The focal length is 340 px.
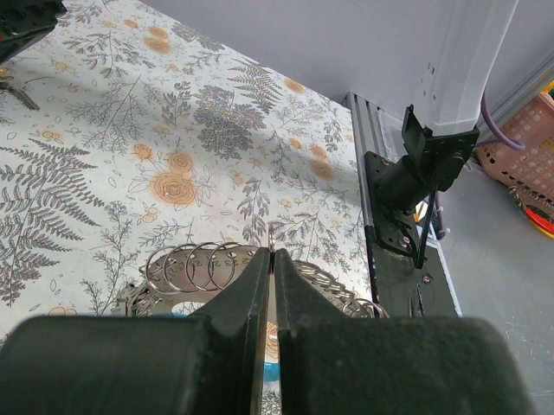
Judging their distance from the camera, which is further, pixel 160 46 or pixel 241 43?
pixel 241 43

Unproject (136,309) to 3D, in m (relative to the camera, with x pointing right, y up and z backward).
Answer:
(-0.103, -0.071, -0.240)

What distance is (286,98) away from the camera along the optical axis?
566mm

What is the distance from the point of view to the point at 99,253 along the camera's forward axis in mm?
262

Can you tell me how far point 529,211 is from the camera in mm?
706

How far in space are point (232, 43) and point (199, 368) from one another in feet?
2.301

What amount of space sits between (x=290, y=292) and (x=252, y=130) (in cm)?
39.2

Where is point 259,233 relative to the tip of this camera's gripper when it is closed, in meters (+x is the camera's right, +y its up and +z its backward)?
(-0.017, -0.004, -0.201)

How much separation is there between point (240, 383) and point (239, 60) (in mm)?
598

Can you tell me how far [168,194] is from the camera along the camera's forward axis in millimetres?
328

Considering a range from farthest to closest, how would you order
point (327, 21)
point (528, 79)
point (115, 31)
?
point (528, 79) > point (327, 21) > point (115, 31)

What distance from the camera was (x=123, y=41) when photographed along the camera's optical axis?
45.9cm

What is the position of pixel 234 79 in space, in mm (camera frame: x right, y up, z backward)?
(-71, 207, -527)

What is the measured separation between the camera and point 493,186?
73.9 centimetres

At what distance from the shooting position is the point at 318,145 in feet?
1.697

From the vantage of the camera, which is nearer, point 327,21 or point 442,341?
point 442,341

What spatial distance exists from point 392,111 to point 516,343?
0.502 m

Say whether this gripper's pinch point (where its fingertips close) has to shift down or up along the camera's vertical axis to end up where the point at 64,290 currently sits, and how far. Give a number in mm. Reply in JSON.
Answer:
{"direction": "down", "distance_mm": 37}

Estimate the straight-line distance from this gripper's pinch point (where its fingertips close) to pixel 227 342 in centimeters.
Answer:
10.7

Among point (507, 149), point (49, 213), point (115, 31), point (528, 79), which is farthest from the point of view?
point (507, 149)

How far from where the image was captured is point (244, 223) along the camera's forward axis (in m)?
0.350

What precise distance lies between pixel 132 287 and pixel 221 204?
5.00 inches

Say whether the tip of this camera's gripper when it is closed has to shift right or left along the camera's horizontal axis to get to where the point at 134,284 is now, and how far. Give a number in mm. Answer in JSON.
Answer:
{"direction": "left", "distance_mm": 108}

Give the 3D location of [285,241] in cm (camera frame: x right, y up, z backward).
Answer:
(0.7, -3.2, -36.0)

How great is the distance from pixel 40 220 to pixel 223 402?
0.275 metres

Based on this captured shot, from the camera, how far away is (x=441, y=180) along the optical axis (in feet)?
1.363

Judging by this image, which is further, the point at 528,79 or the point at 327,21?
the point at 528,79
